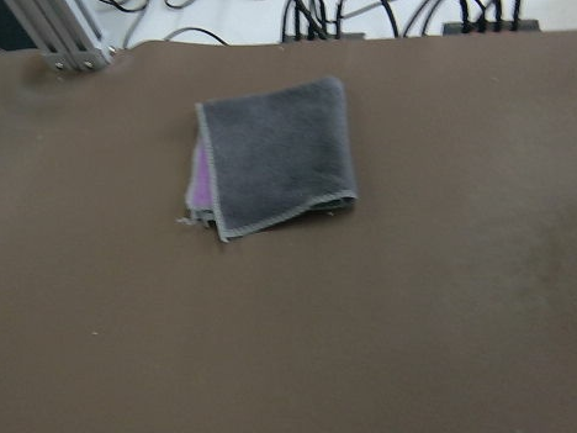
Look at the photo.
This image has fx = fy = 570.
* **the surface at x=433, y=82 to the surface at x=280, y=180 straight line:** 5.9in
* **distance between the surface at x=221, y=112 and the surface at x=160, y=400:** 9.3in
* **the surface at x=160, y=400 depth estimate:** 14.8in
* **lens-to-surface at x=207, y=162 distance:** 18.0in
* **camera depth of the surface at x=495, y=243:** 15.3in
